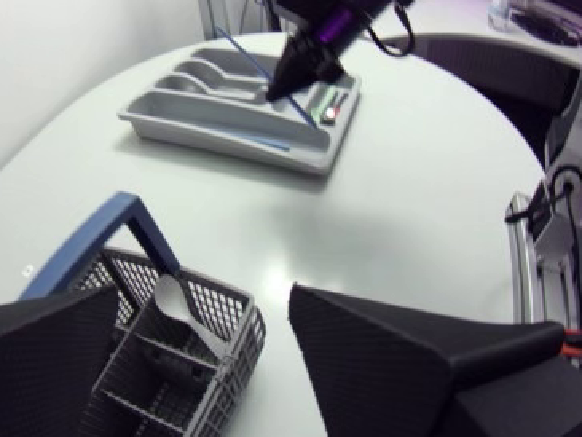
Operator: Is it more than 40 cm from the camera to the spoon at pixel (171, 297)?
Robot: No
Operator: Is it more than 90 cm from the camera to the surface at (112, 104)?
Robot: No
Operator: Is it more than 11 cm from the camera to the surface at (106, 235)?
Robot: Yes
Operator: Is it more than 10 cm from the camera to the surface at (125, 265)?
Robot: Yes
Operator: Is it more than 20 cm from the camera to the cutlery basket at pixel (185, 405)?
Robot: Yes
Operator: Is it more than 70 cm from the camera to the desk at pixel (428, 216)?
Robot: No
